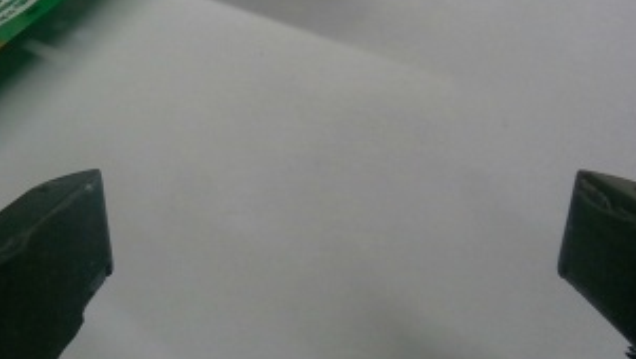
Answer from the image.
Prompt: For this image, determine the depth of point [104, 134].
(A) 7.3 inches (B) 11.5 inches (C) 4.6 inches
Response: (A) 7.3 inches

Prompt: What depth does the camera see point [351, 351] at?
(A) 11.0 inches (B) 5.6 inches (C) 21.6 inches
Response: (B) 5.6 inches

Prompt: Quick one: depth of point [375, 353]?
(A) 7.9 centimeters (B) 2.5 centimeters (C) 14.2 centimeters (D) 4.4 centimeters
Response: (C) 14.2 centimeters

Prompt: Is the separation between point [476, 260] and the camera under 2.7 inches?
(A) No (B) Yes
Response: (A) No

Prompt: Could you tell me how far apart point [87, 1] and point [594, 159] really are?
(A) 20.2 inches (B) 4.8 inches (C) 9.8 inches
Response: (C) 9.8 inches

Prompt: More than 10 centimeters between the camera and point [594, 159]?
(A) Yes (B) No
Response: (A) Yes

